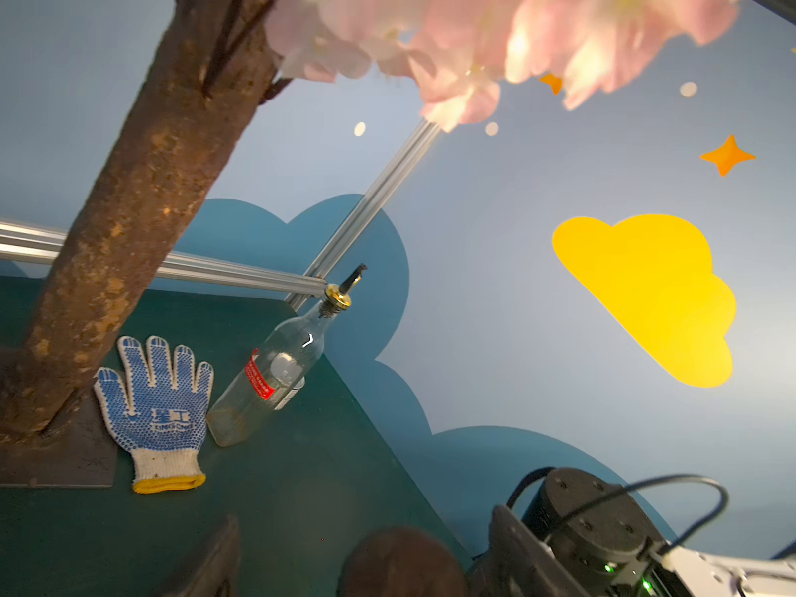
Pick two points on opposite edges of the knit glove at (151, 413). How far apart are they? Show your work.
True size ≈ 19.9 cm
Opposite edges: (145, 493), (157, 336)
Size in the image = √((157 - 145)² + (493 - 336)²) = 157 px
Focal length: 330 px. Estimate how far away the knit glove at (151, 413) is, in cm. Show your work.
Depth = focal length × true size / size in the image = 330 × 19.9 / 157 = 41.8 cm
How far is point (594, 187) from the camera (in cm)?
59.0
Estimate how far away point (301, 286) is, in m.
0.76
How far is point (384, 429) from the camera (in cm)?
78.1
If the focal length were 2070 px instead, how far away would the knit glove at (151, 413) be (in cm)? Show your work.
Depth = focal length × true size / size in the image = 2070 × 19.9 / 157 = 262.4 cm
